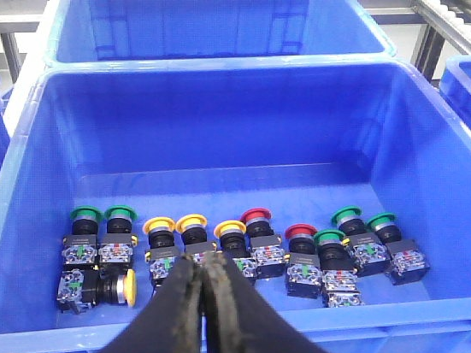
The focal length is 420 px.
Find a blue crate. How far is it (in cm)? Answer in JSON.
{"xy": [92, 30], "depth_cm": 74.3}
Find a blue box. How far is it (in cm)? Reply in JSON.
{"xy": [303, 138], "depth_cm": 56.3}
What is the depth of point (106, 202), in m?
0.540
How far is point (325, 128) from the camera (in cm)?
55.4
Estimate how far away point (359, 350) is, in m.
0.309
